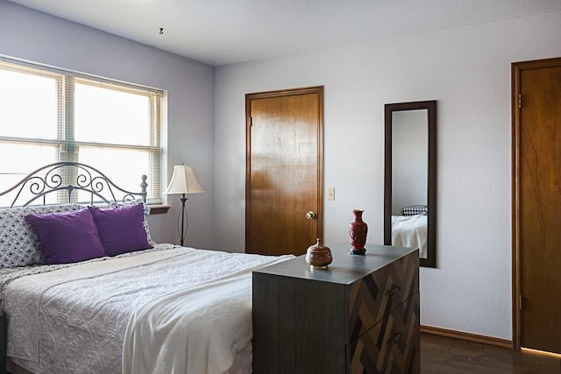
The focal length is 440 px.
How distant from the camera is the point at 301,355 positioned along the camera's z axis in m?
1.78

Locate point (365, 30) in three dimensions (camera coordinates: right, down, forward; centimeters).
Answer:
(67, -125, 353)

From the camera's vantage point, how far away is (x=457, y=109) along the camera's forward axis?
350cm

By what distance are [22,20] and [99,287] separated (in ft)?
6.66

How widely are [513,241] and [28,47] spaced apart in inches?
148

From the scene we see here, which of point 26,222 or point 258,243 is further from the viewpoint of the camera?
point 258,243

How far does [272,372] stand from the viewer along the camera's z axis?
186 cm

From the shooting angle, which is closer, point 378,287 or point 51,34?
point 378,287

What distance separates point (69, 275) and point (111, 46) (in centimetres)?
204

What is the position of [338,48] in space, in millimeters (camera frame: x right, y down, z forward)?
(526, -1249, 3998)

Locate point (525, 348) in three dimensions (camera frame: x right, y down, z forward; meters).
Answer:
(1.81, 1.19, 3.28)

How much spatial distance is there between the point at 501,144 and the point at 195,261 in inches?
94.8

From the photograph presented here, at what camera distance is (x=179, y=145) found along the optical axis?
431cm

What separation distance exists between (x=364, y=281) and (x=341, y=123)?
7.80 ft

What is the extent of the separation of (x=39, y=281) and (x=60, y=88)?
165cm

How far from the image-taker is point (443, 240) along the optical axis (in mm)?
3574

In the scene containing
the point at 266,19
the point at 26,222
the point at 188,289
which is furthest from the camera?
the point at 266,19

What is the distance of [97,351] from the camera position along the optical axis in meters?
2.03

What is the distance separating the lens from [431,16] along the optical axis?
127 inches

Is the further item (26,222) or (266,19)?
(266,19)

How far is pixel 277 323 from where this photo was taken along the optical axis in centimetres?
184

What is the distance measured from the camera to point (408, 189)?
3.69 metres

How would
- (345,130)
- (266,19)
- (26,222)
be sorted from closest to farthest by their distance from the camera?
(26,222), (266,19), (345,130)
